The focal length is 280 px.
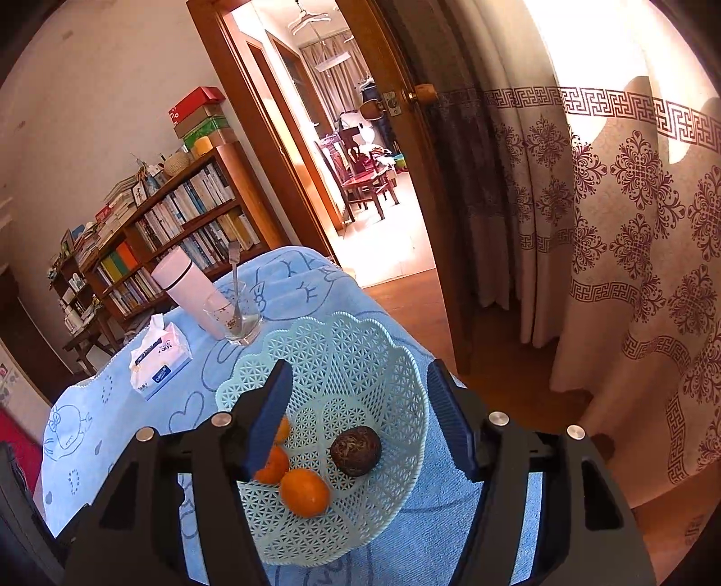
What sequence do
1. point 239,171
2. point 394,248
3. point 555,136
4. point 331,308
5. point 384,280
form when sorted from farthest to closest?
point 394,248 > point 384,280 > point 239,171 > point 555,136 > point 331,308

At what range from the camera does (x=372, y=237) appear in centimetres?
235.8

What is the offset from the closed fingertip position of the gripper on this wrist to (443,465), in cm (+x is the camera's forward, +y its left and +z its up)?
(2.7, -5.8, -7.9)

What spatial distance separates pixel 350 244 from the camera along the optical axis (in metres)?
2.411

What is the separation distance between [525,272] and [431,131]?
53.8 cm

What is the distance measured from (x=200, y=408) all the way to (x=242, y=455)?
0.313 meters

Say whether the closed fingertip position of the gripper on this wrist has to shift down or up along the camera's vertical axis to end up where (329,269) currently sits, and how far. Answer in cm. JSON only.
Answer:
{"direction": "up", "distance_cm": 7.8}

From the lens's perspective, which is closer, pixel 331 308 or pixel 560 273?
pixel 331 308

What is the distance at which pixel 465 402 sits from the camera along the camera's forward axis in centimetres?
8.4

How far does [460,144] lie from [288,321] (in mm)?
782

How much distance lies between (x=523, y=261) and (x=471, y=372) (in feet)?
1.501

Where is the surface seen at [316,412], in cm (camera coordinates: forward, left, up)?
(24.4, 3.9, -11.0)

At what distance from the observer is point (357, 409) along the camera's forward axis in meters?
0.228

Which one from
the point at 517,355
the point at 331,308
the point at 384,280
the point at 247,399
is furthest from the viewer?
the point at 384,280

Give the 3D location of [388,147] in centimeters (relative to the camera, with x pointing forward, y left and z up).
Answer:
(393.1, -49.3, 233.8)

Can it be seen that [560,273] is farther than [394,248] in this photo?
No

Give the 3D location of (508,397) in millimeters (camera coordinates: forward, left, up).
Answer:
(802, -520, -349)

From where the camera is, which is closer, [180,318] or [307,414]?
[307,414]

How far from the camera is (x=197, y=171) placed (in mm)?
1056

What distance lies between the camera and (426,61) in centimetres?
62.1

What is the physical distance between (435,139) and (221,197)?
38.12 inches

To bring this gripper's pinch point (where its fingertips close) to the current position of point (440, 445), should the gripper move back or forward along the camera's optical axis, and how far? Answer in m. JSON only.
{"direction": "forward", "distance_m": 0.038}

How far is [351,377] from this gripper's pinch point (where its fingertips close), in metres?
0.122

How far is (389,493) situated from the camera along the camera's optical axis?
0.146 meters

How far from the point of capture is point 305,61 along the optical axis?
3300mm

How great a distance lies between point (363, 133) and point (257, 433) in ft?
10.043

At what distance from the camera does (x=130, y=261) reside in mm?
1376
